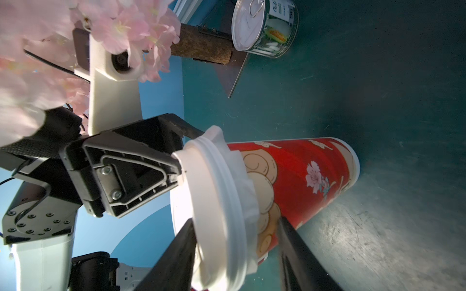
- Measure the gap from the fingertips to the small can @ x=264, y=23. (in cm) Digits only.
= 21.6
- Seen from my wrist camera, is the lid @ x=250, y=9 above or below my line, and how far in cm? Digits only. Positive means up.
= 13.6
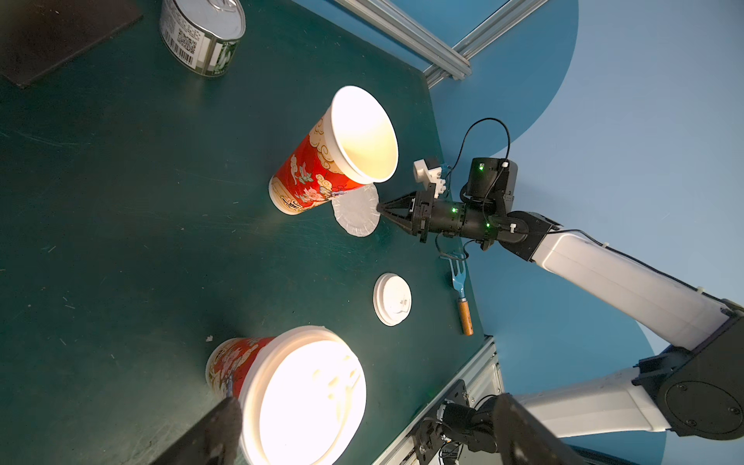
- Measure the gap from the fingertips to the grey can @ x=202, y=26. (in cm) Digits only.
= 35.9
